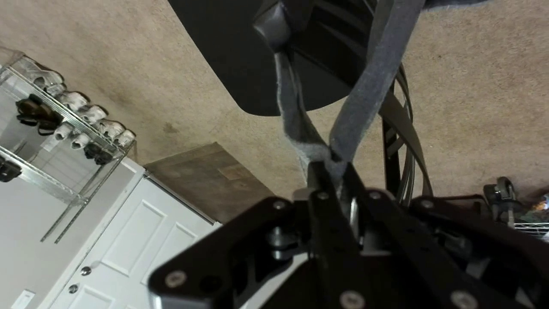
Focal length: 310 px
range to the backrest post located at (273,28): 0.19 m.
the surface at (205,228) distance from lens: 3.33 m.
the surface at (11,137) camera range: 2.22 m.
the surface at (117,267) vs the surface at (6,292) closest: The surface at (6,292).
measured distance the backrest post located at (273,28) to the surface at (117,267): 2.94 m.
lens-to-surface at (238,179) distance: 2.43 m.
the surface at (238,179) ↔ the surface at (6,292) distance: 1.69 m.
